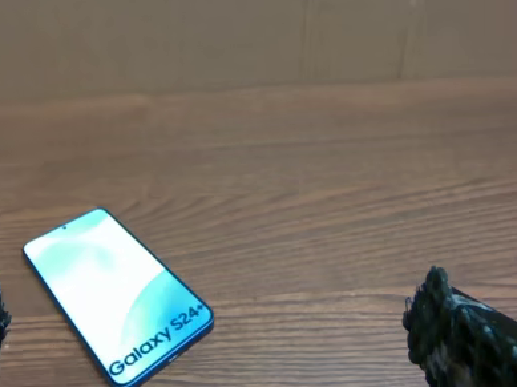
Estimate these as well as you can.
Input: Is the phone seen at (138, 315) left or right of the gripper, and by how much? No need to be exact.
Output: 5cm left.
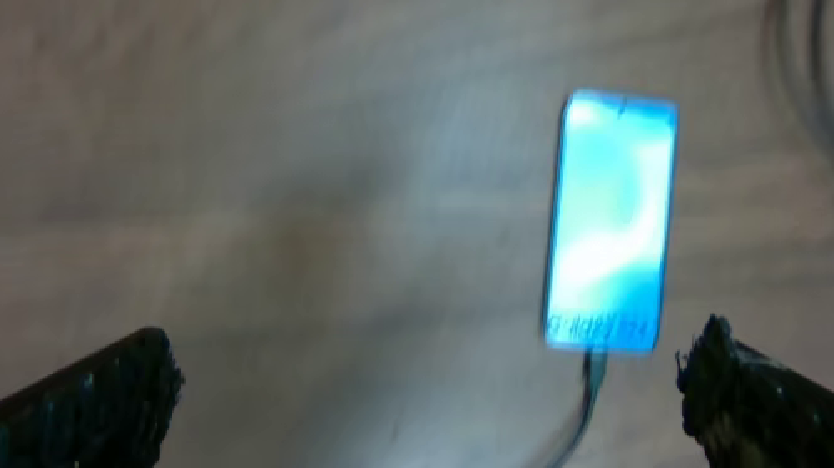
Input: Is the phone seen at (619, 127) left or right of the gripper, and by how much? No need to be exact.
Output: 12cm right.
